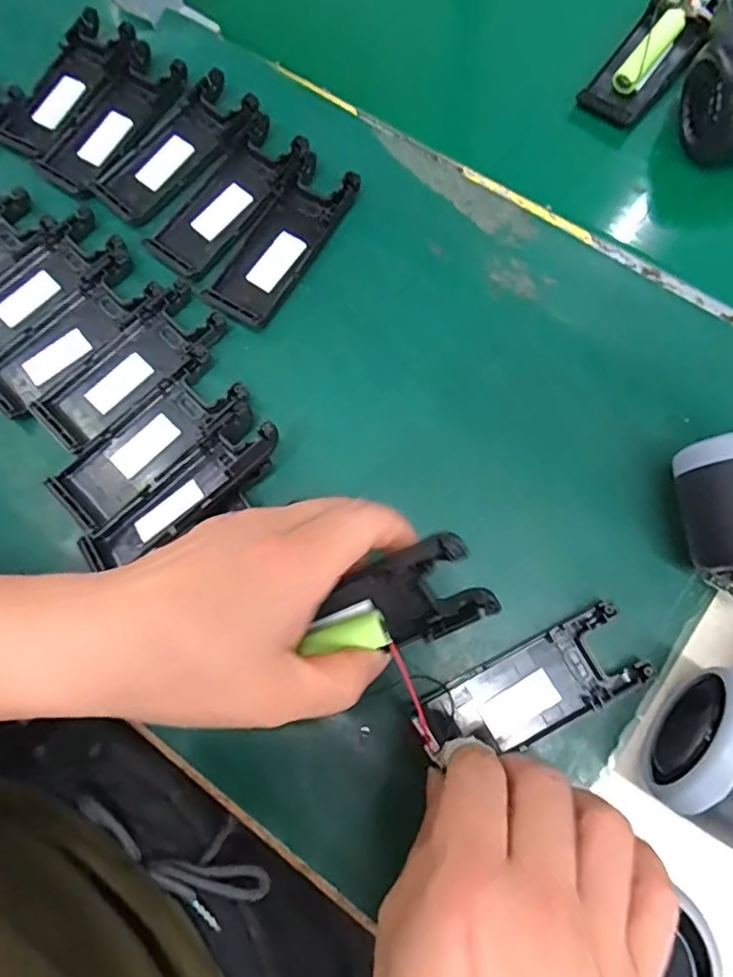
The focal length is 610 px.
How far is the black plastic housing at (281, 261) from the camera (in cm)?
33.5
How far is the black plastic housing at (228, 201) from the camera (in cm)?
34.2
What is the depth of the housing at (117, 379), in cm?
32.0
